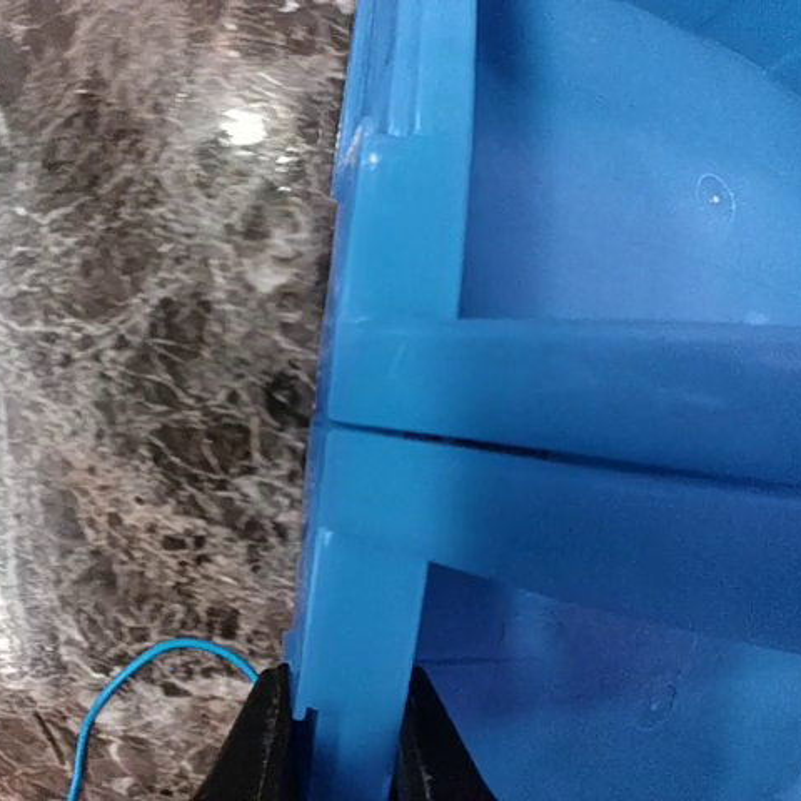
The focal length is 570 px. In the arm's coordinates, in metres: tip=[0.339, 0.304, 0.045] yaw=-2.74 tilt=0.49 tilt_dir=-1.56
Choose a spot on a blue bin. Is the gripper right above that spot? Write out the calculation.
Blue bin: pixel (598, 468)
Where the gripper would land: (342, 692)
Error right in the image ~ 0.011 m
Error up in the image ~ 0.046 m
Image right, in the arm's axes = (cos(yaw), sin(yaw)) = (cos(-2.74), sin(-2.74)) = (-0.920, -0.391)
Image up, in the arm's axes = (-sin(yaw), cos(yaw)) = (0.391, -0.920)
Move = error right * image right + error up * image up = 0.011 * (-0.920, -0.391) + 0.046 * (0.391, -0.920) = (0.008, -0.047) m
Goal = tip + move = (0.339, 0.304) + (0.008, -0.047) = (0.347, 0.257) m
Length of the move = sqrt(0.008**2 + (-0.047)**2) = 0.048 m
Lined up (within 0.02 m)? 0.048 >= 0.02, so no
